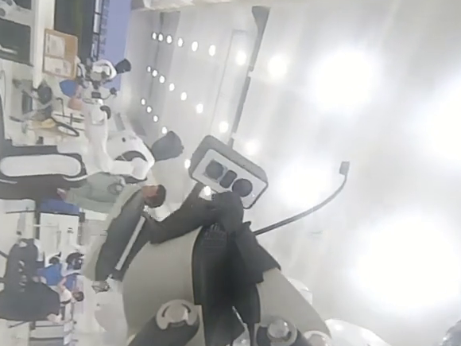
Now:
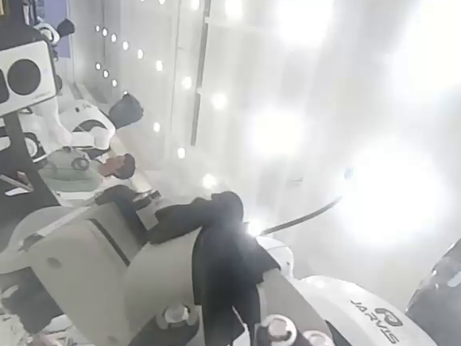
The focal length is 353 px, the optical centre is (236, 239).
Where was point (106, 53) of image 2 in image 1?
[152, 91]
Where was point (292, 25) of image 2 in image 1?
[330, 89]
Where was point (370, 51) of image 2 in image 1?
[402, 121]
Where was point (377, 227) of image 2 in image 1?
[393, 290]
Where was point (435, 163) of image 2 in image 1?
[457, 234]
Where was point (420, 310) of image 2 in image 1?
out of view
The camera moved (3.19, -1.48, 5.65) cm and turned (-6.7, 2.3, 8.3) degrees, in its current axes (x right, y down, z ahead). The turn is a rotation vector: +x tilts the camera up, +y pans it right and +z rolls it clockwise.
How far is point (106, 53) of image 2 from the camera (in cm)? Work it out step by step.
Match in image 1: (152, 91)
Lens distortion: small
With the camera's turn undone = (152, 91) rotated by (6.7, -2.3, -8.3) degrees = (106, 54)
Shift in y = 54 - 53 = 1 px, too small to triangulate
Depth: about 664.4 cm
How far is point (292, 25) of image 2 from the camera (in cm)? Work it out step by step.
Match in image 1: (330, 89)
Lens distortion: small
With the camera's turn undone = (330, 89) rotated by (6.7, -2.3, -8.3) degrees = (293, 27)
Shift in y = 27 - 25 = 2 px, too small to triangulate
Depth: about 471.0 cm
